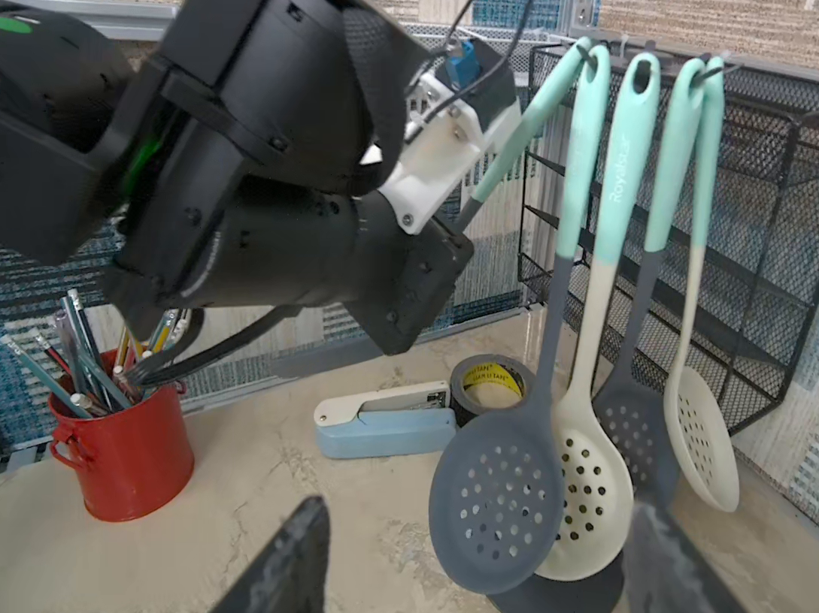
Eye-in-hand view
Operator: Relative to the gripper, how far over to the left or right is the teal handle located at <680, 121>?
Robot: Right 106 millimeters
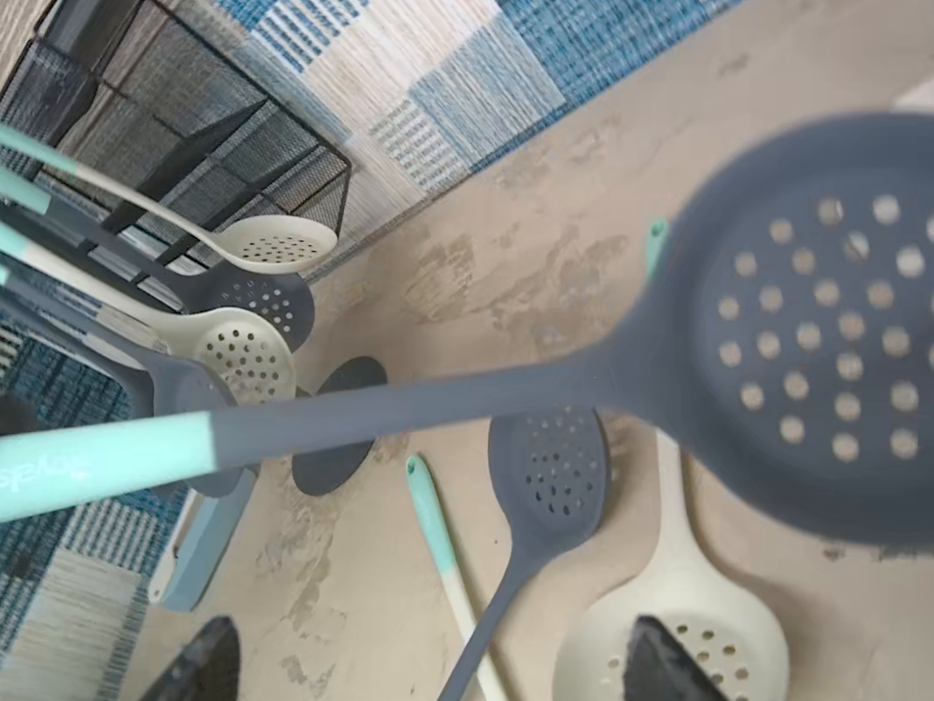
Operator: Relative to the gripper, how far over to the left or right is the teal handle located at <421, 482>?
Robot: Left 12 millimeters
